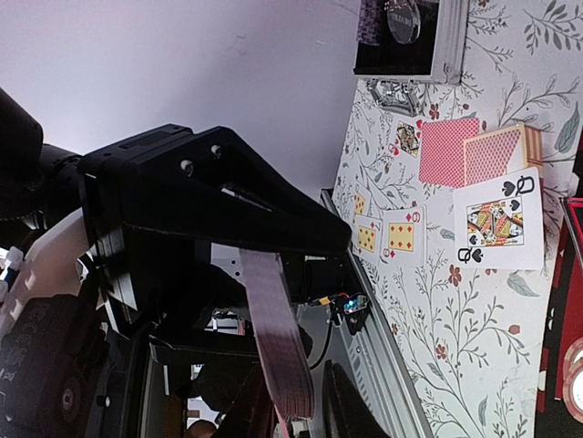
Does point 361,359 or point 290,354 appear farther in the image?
point 361,359

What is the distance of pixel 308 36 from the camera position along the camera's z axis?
19.14 inches

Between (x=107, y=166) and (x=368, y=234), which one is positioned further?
(x=368, y=234)

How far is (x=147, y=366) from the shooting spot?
4287 mm

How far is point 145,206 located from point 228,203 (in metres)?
0.028

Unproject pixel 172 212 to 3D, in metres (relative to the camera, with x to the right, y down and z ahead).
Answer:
(-0.039, -0.002, 0.095)

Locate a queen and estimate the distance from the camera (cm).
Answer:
(496, 224), 18.2 cm

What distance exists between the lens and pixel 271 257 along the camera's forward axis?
0.100 m

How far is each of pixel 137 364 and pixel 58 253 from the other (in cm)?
539.2

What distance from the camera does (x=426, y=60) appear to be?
0.243m

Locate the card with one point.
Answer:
(278, 347)

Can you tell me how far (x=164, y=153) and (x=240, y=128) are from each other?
49.6 centimetres

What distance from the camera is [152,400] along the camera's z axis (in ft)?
12.238

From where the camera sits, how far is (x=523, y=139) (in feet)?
0.519

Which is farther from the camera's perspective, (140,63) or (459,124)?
(140,63)

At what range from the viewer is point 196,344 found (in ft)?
0.436

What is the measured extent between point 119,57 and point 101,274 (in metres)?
0.498

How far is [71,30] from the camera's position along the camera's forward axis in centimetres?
38.5

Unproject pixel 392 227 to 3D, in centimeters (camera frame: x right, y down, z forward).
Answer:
(12.2, 1.2, 37.0)
